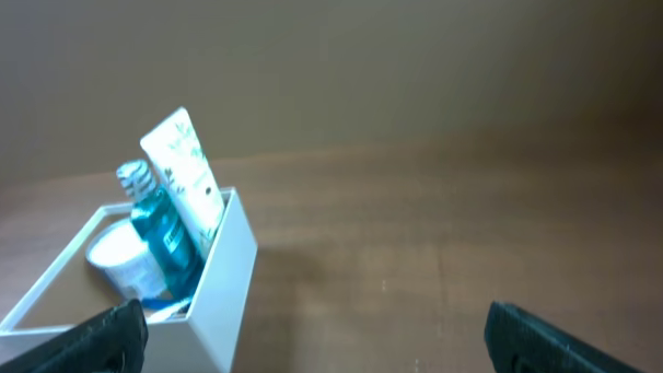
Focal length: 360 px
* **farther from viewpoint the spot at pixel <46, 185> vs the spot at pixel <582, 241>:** spot at pixel <46, 185>
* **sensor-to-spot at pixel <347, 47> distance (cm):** 59
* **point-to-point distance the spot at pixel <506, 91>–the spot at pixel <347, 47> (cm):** 29
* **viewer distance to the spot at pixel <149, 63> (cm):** 62
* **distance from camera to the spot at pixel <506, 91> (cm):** 62
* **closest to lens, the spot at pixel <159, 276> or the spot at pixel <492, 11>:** spot at pixel <159, 276>
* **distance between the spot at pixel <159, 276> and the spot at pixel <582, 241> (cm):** 50
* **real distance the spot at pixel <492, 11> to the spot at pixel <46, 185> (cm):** 94
